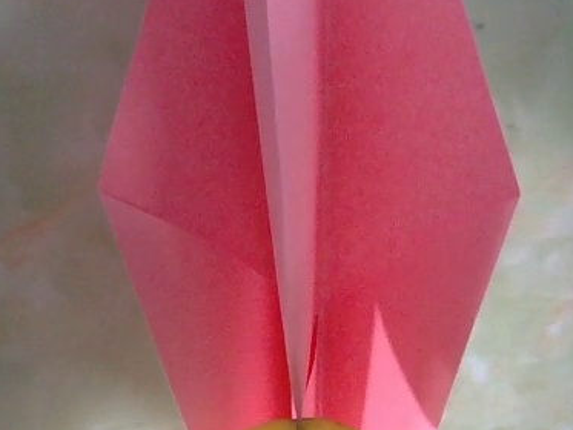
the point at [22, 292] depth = 0.109 meters
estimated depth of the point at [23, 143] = 0.108 meters
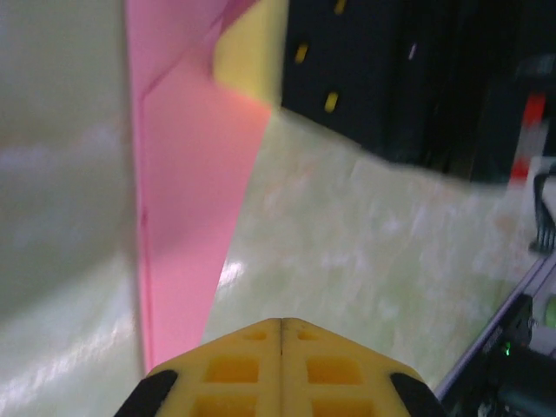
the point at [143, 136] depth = 0.118 meters
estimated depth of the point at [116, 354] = 0.121 meters
